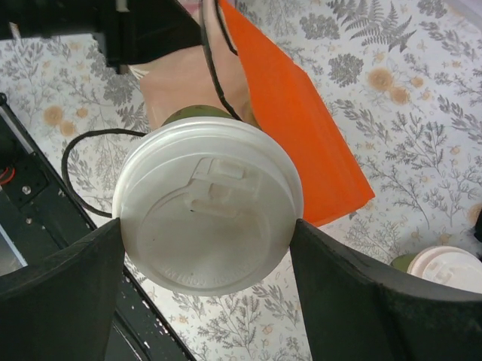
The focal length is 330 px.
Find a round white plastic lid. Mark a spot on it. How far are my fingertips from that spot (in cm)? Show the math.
Where the fingertips would meet: pixel (207, 224), depth ≈ 14.9 cm
Round white plastic lid: pixel (209, 199), depth ≈ 13.4 cm
Ahead = object depth - fingertip depth = 13.4 - 14.9 = -1.5 cm
Right of the fingertips ≈ 0.1 cm
Down from the fingertips ≈ -1.2 cm
Distance = √(ahead² + right² + down²) = √((-1.5)² + 0.1² + (-1.2)²) = 1.9 cm
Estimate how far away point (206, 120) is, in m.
0.13
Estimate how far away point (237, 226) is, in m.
0.14
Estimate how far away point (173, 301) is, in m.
0.51
